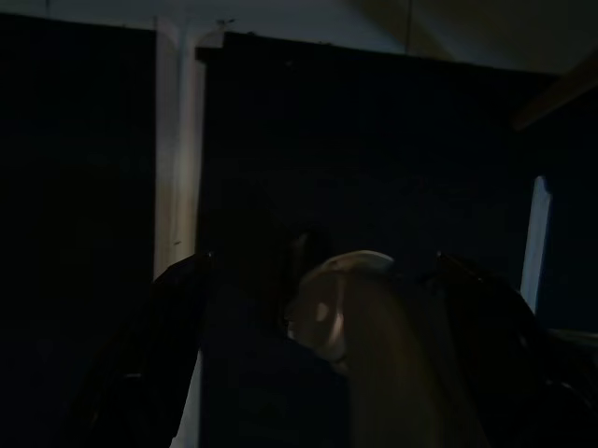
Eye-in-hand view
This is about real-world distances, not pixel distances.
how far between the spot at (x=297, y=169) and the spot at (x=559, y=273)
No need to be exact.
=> 21 inches
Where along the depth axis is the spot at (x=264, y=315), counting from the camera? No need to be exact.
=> 27 inches
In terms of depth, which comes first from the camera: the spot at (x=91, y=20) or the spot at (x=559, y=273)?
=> the spot at (x=91, y=20)
